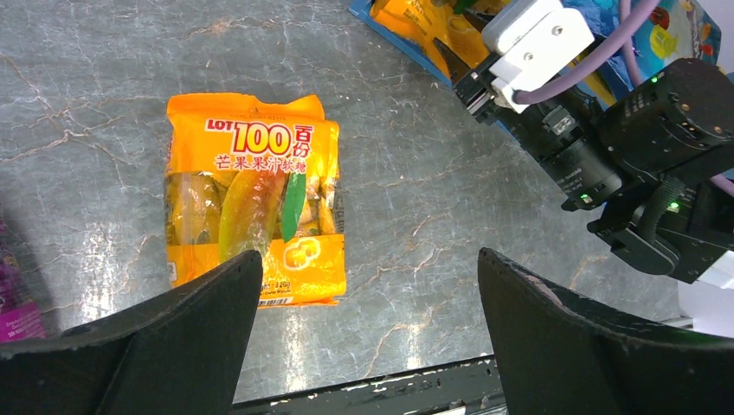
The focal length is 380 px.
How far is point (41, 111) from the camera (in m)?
0.270
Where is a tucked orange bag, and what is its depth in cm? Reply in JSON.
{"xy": [253, 149], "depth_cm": 27.1}
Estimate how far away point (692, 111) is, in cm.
21.1
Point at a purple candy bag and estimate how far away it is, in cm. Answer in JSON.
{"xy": [22, 326], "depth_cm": 22.3}
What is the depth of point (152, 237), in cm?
29.8
